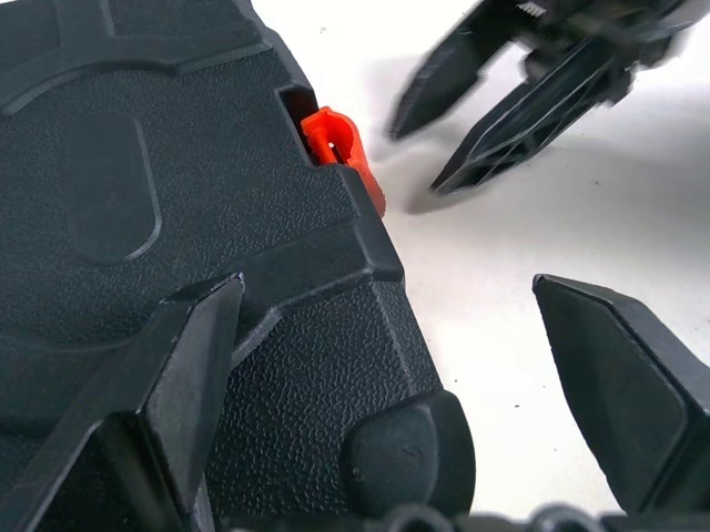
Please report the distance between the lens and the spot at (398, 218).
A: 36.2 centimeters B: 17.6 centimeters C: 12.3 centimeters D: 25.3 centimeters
B

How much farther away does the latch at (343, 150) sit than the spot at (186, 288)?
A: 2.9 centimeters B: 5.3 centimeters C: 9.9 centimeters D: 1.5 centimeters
B

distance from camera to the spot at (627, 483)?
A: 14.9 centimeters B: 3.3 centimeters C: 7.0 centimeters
C

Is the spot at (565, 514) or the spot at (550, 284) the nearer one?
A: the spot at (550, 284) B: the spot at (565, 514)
B

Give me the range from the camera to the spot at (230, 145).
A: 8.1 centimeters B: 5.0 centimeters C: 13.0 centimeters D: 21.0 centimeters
C

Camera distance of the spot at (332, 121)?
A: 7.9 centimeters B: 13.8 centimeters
B

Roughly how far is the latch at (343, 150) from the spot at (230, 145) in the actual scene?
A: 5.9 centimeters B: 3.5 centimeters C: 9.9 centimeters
B

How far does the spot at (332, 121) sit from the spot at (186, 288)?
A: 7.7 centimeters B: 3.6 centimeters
A

